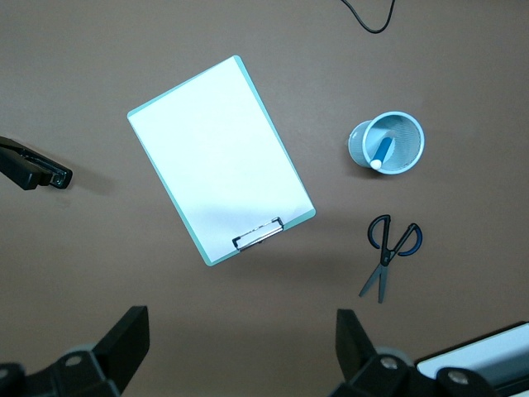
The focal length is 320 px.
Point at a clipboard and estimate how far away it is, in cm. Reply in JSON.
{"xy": [210, 140], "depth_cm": 55.9}
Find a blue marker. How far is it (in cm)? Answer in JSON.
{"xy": [383, 149], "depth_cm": 47.9}
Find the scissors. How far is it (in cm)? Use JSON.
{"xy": [386, 254], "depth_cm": 57.2}
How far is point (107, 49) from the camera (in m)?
0.547
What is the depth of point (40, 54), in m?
0.550
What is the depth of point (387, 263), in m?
0.573
